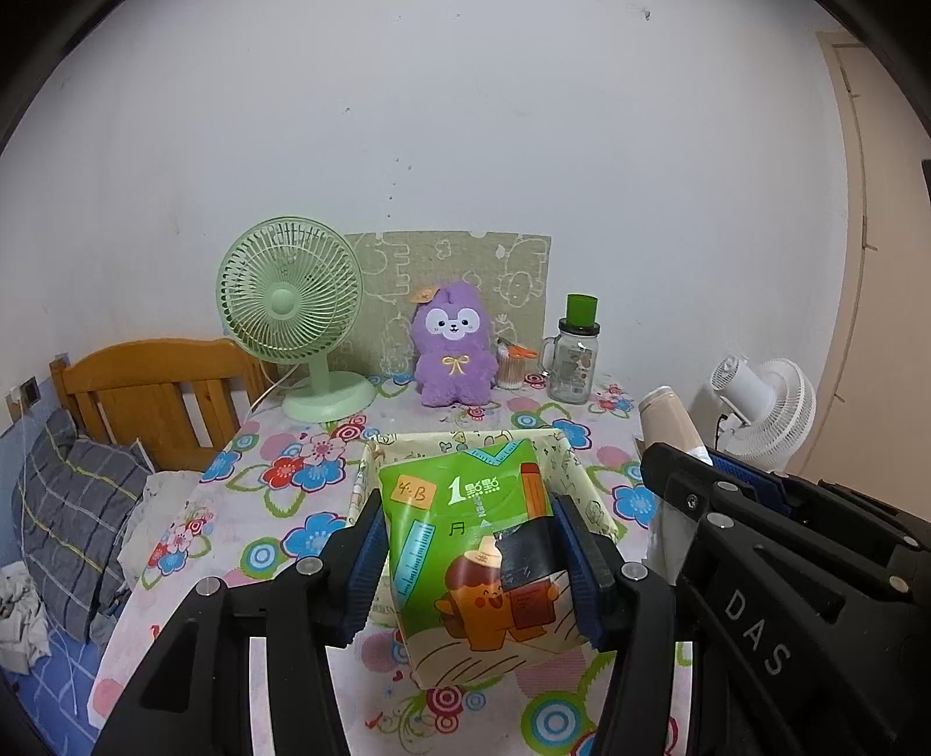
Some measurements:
> After rotating the picture half a turn, is the green fan on the left or right of the purple plush toy?
right
> If this photo were rotated 90 degrees clockwise, would the purple plush toy be below or above the green fan?
below
